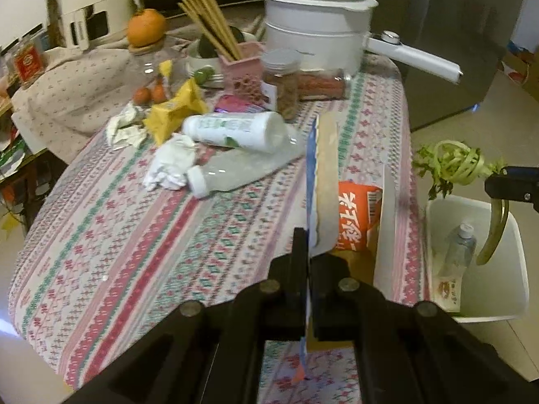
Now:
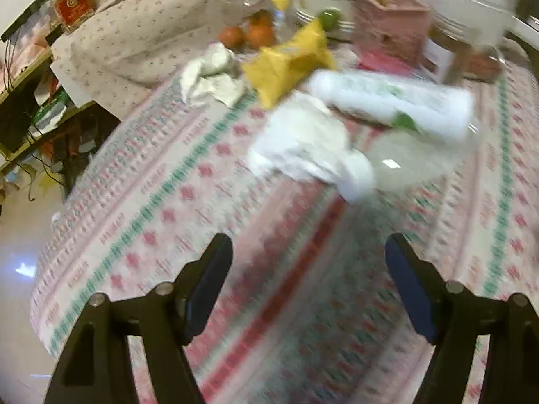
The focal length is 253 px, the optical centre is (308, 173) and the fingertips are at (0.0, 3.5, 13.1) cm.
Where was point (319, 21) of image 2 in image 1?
[193, 79]
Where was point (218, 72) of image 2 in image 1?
[130, 124]
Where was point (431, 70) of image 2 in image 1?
[267, 101]
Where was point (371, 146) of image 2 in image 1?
[208, 161]
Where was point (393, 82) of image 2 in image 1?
[225, 117]
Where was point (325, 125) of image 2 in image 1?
[181, 152]
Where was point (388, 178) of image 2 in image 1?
[216, 180]
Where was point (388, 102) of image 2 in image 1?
[220, 131]
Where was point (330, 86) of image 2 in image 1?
[193, 126]
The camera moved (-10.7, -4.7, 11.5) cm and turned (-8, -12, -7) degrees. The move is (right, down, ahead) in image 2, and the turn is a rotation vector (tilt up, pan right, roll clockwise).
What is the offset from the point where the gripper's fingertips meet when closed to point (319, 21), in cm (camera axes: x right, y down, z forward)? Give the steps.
In image 1: (193, 79)
Lens distortion: too large to triangulate
Depth ≈ 26.8 cm
Right of the camera ≈ 1.4 cm
Down from the camera ≈ -18.6 cm
From the fingertips = (right, down, depth) - fingertips = (1.4, -18.6, 26.8) - (0.0, 3.5, 13.1) = (1.4, -22.1, 13.7) cm
Would the fingertips close on that exact spot? no
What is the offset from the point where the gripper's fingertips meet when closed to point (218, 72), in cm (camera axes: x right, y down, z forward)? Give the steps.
In image 1: (130, 124)
Lens distortion: too large to triangulate
Depth ≈ 27.2 cm
Right of the camera ≈ -10.8 cm
Down from the camera ≈ -12.1 cm
From the fingertips = (right, down, depth) - fingertips = (-10.8, -12.1, 27.2) - (0.0, 3.5, 13.1) = (-10.8, -15.6, 14.1) cm
Would the fingertips close on that exact spot? no
